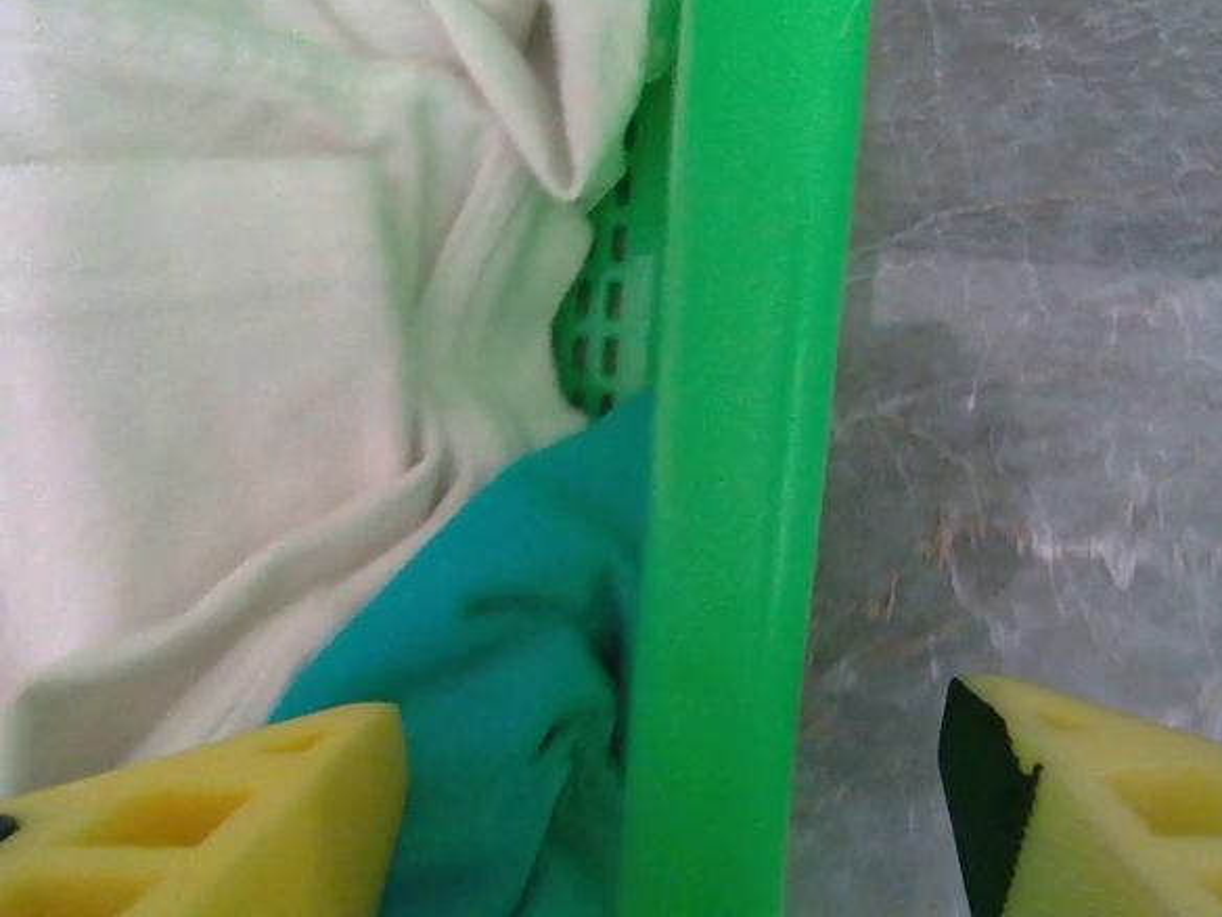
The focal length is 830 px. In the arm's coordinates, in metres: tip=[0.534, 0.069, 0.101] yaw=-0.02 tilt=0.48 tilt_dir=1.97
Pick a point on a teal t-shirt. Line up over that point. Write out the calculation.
Teal t-shirt: at (482, 708)
Where the gripper would land: (669, 721)
Offset right in the image ≈ -0.024 m
Offset up in the image ≈ -0.001 m
Image right, in the arm's axes = (cos(yaw), sin(yaw)) = (cos(-0.02), sin(-0.02)) = (1.000, -0.020)
Image up, in the arm's axes = (-sin(yaw), cos(yaw)) = (0.020, 1.000)
Move = offset right · image right + offset up · image up = -0.024 · (1.000, -0.020) + (-0.001) · (0.020, 1.000) = (-0.024, -0.001) m
Goal = tip + move = (0.534, 0.069) + (-0.024, -0.001) = (0.510, 0.068) m
Length of the move = √((-0.024)² + (-0.001)²) = 0.024 m
Already lined up (within 0.02 m)? 0.024 ≥ 0.02, so no
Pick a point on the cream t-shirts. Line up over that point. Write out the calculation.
Cream t-shirts: at (210, 331)
Where the gripper would land: (669, 721)
Offset right in the image ≈ -0.070 m
Offset up in the image ≈ 0.048 m
Image right, in the arm's axes = (cos(yaw), sin(yaw)) = (cos(-0.02), sin(-0.02)) = (1.000, -0.020)
Image up, in the arm's axes = (-sin(yaw), cos(yaw)) = (0.020, 1.000)
Move = offset right · image right + offset up · image up = -0.070 · (1.000, -0.020) + 0.048 · (0.020, 1.000) = (-0.069, 0.049) m
Goal = tip + move = (0.534, 0.069) + (-0.069, 0.049) = (0.465, 0.118) m
Length of the move = √((-0.069)² + 0.049²) = 0.085 m
Already lined up (within 0.02 m)? 0.085 ≥ 0.02, so no
